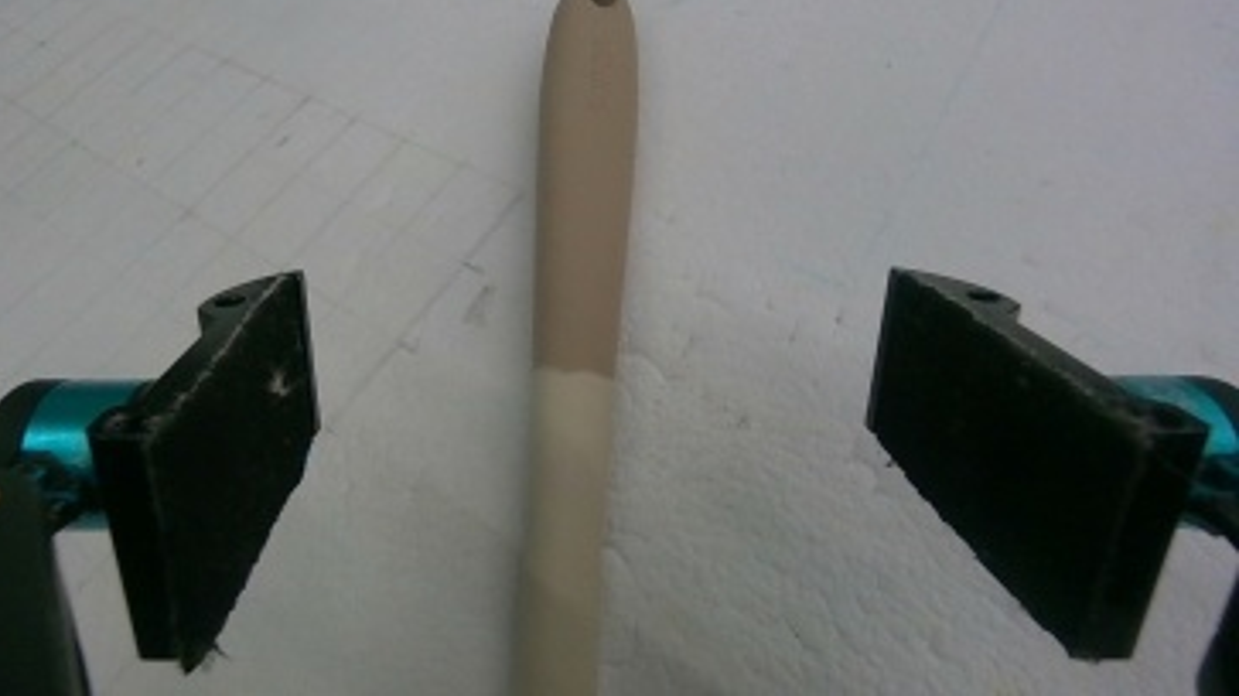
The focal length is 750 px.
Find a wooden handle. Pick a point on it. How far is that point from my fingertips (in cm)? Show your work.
Where the fingertips would meet: pixel (574, 329), depth: about 11.2 cm
Wooden handle: pixel (588, 87), depth: about 17.8 cm
Ahead = object depth - fingertip depth = 17.8 - 11.2 = 6.6 cm
Right of the fingertips: about 0.9 cm
Down from the fingertips: about -5.4 cm
Total distance = sqrt(ahead^2 + right^2 + down^2) = sqrt(6.6^2 + 0.9^2 + (-5.4)^2) = 8.6 cm
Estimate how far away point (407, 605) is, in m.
0.132
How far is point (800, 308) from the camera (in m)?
0.150
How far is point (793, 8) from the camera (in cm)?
20.1
